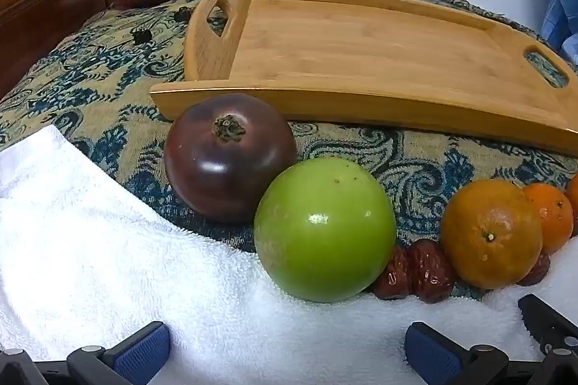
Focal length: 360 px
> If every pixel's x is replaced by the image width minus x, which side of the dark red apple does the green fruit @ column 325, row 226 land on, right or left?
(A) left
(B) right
(A) left
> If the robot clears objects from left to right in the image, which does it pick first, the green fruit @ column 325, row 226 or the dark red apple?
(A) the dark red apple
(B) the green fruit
(A) the dark red apple
